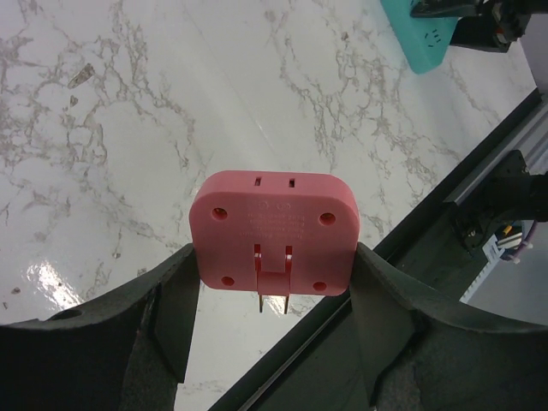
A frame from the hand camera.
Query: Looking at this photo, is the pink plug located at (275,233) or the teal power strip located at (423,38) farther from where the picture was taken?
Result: teal power strip
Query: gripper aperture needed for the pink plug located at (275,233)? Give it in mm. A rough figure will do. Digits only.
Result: 63
